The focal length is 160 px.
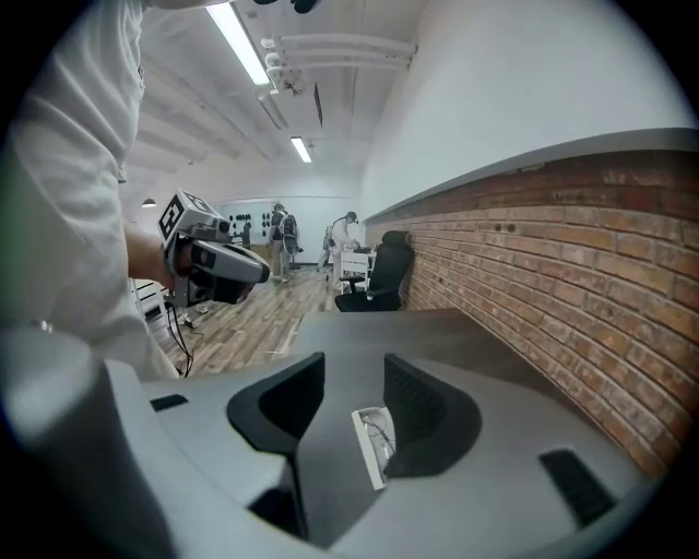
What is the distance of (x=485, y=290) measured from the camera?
65.1 centimetres

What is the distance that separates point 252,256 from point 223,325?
232.0cm

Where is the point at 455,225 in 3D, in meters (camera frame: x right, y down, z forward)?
(0.613, -0.287, 0.877)

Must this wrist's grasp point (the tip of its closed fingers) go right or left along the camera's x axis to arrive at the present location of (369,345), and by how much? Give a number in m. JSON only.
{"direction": "right", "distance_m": 0.063}

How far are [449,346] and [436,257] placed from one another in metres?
0.74

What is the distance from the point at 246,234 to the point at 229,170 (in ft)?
7.62

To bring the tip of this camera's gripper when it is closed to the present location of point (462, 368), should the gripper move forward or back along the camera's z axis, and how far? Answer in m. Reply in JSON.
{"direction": "forward", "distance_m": 0.307}

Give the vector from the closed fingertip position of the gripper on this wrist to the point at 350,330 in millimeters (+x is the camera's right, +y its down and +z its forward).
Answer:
(-8, 176, 532)

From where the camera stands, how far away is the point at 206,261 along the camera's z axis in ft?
0.56

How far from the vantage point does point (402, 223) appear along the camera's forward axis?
71.59 inches

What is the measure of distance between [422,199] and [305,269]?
174.99 inches

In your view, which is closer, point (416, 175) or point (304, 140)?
point (416, 175)

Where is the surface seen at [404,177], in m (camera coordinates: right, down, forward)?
(0.457, -0.861, 1.323)

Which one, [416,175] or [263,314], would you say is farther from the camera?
[263,314]

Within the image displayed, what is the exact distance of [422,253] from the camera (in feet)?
4.37

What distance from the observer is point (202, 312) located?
2.00 m

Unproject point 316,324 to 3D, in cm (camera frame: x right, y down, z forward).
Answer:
(-15.8, 21.8, 66.7)

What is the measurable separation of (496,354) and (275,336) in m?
1.94

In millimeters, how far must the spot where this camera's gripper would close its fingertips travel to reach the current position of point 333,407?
332

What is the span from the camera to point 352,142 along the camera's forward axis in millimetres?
3260

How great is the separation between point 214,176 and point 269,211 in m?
2.57

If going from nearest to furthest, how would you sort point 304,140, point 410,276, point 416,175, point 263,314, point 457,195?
point 457,195, point 416,175, point 410,276, point 263,314, point 304,140

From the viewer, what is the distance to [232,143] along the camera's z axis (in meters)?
3.27

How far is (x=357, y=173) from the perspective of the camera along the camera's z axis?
447.8cm

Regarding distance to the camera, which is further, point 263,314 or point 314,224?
point 314,224

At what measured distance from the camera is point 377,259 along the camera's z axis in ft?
6.19

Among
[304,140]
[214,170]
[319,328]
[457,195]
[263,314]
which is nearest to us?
[319,328]
